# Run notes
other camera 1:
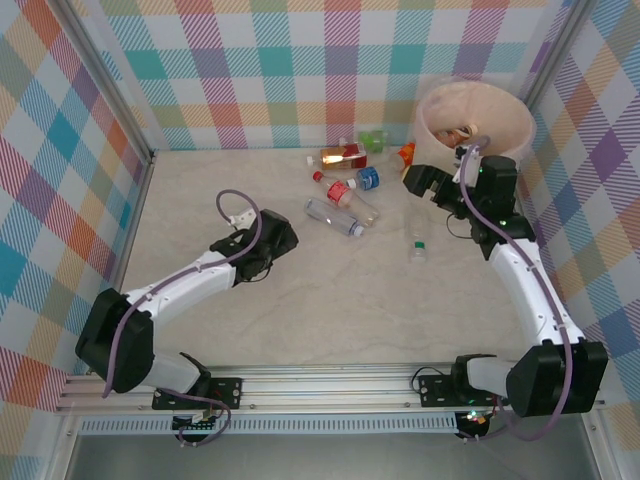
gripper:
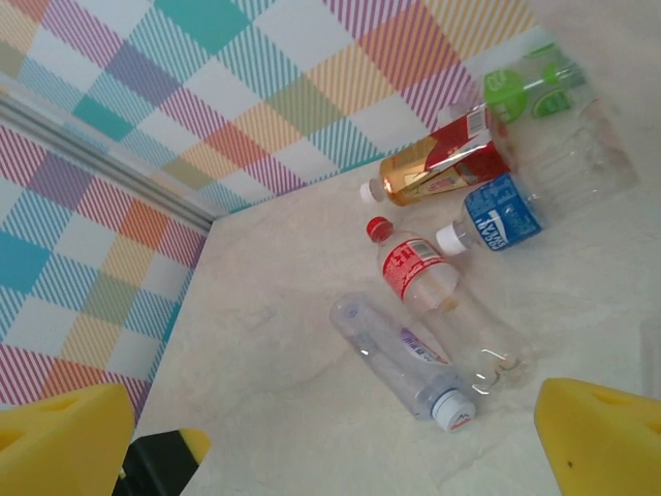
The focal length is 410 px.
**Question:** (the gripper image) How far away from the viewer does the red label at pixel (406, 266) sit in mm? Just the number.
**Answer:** 399

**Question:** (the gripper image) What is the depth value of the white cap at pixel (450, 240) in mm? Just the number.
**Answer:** 400

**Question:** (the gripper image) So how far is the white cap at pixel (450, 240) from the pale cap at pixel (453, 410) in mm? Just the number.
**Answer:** 159

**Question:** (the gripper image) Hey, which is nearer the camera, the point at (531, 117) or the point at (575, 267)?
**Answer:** point at (575, 267)

